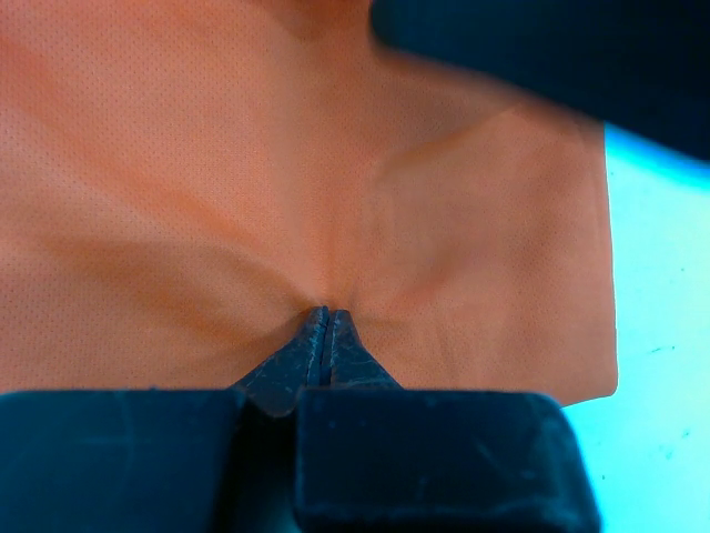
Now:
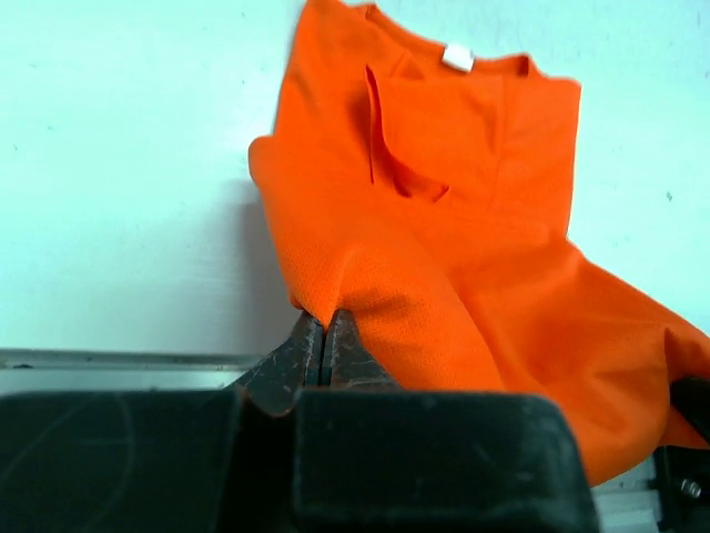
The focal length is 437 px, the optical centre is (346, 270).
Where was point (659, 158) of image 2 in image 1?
out of view
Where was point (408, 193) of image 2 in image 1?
out of view
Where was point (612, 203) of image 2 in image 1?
[668, 399]
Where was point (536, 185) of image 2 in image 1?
hidden
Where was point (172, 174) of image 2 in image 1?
out of view
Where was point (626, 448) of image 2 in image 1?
out of view
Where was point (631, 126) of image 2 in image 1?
[698, 239]
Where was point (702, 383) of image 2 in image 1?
out of view
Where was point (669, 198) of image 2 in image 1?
out of view
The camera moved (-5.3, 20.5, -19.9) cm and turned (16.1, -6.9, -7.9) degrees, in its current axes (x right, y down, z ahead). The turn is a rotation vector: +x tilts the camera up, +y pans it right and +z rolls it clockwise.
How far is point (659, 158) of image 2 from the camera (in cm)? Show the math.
Match in image 1: out of view, so can't triangulate
Depth ≈ 39.8 cm
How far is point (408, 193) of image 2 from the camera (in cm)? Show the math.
Match in image 1: out of view, so can't triangulate
Depth ≈ 31.3 cm
